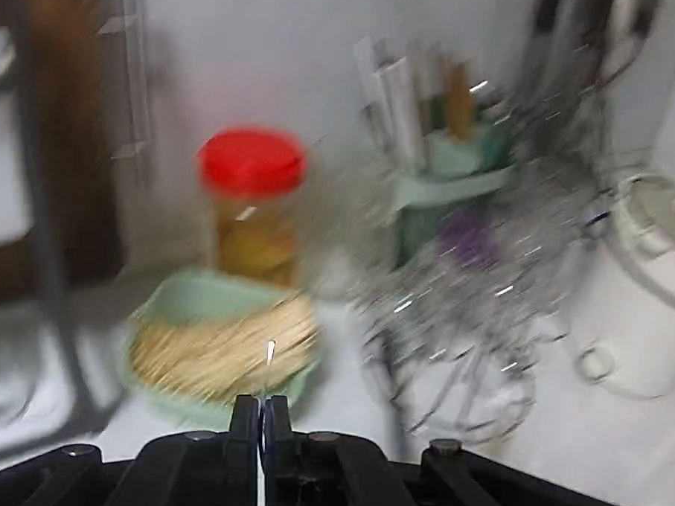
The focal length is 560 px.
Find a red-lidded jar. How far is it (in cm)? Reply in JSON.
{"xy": [252, 169], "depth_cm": 44.4}
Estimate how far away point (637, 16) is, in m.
0.658
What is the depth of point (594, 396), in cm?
49.9
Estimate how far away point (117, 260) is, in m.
0.443
